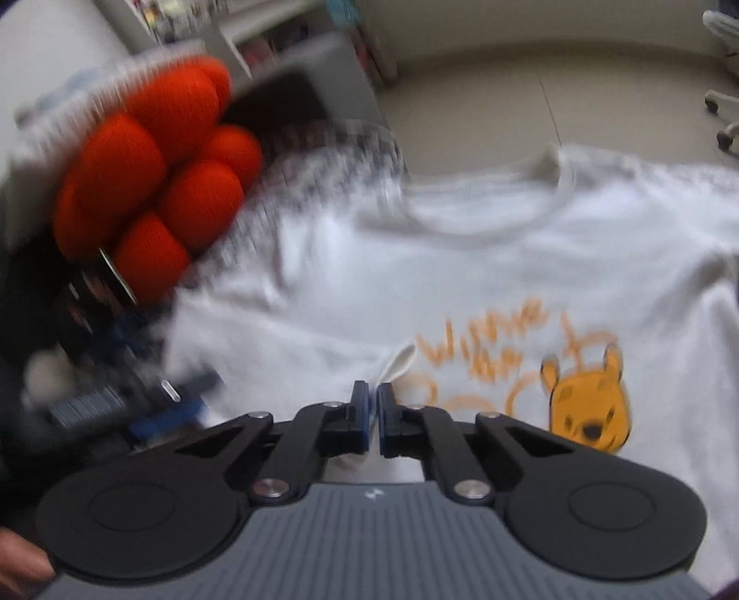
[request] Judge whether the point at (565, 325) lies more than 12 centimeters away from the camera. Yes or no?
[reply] Yes.
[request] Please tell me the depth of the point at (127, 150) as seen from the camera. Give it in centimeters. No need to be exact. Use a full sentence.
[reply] Relative to the camera, the point at (127, 150) sits at a depth of 28 centimeters.
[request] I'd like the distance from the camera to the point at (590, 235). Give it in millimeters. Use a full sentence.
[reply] From the lens, the point at (590, 235) is about 183 millimeters away.
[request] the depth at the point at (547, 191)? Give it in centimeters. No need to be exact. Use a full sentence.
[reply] The z-distance from the camera to the point at (547, 191) is 23 centimeters.
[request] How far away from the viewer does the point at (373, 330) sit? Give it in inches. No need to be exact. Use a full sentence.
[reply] From the viewpoint of this photo, the point at (373, 330) is 8 inches away.
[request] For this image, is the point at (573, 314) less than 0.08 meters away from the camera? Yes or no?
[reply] No.
